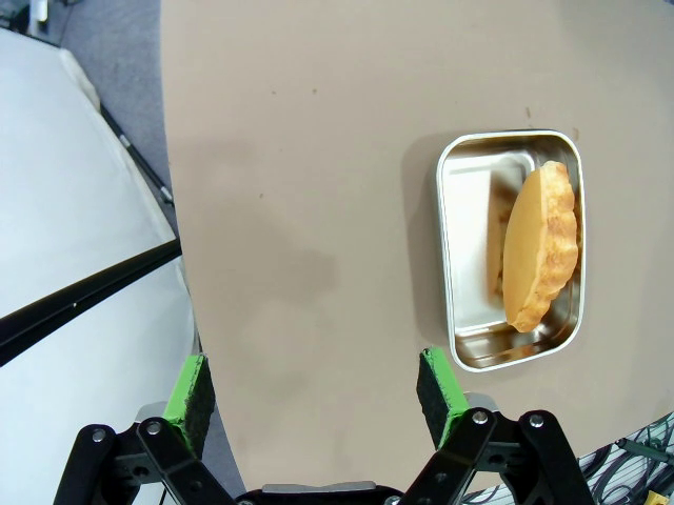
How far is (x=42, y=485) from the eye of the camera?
46.4 centimetres

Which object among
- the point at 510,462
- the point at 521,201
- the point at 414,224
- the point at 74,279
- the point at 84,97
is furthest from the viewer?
the point at 84,97

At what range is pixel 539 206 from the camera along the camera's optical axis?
9.71 inches

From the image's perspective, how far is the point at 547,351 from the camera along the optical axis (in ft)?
0.992

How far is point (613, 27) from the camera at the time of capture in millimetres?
267

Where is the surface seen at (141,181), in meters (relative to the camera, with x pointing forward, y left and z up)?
(1.096, 0.592, 0.251)

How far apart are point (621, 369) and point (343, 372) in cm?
34.3

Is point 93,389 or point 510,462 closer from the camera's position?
point 510,462

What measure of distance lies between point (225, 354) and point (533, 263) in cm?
27.4

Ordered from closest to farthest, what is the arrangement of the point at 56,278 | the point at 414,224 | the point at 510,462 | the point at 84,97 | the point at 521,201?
1. the point at 510,462
2. the point at 521,201
3. the point at 414,224
4. the point at 56,278
5. the point at 84,97

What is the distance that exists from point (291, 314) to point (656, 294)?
1.385ft

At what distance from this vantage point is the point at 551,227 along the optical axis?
0.799ft

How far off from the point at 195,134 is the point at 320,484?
14.90 inches

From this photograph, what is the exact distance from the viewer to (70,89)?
0.967 meters

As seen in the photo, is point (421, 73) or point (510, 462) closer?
point (510, 462)

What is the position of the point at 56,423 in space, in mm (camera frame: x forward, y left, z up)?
(548, 517, -310)

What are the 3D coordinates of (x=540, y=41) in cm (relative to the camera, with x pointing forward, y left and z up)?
(27.6, -19.8, 20.4)

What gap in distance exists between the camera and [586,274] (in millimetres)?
326

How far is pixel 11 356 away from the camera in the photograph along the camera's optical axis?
286 millimetres

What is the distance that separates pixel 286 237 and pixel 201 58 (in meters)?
0.172

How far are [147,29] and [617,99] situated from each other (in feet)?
4.479

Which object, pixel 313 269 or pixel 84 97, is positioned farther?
pixel 84 97

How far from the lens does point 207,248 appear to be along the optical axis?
1.039ft
